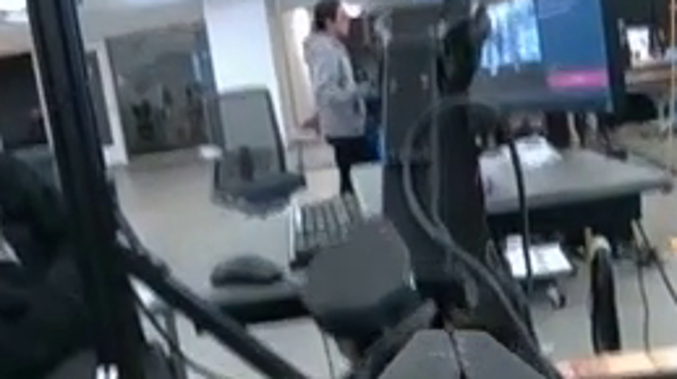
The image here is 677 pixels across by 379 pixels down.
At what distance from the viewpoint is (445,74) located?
63.9 cm

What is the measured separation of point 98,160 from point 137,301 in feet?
0.476

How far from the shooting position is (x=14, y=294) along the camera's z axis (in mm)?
1419

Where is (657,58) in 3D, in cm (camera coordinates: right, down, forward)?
(192.5, -78.6, 509.8)

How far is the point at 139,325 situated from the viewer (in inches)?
33.54

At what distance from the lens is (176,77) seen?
16.431 feet

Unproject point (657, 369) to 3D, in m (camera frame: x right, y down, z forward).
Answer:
(0.334, 0.189, 0.874)

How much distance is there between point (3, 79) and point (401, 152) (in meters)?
4.298

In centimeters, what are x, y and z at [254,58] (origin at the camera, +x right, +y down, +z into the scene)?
(-48.2, -75.4, 500.9)

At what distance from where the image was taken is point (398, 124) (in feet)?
2.012

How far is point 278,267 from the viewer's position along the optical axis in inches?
50.10

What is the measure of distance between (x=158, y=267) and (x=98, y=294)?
0.062 metres

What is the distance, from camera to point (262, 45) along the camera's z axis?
4.987 m

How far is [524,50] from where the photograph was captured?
1239mm

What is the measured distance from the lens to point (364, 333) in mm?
467
